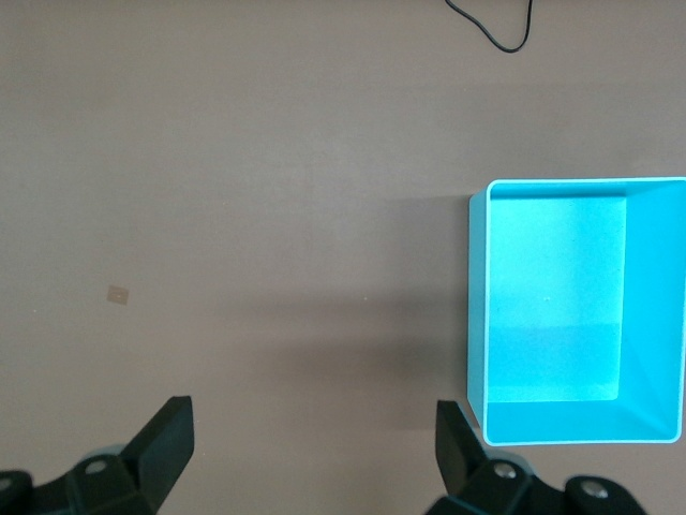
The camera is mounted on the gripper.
the point at 573,276 depth ... 582 millimeters
the bin at 477,323 depth ... 525 millimeters
the point at 364,74 depth ... 564 millimeters
the point at 491,455 depth ... 596 millimeters
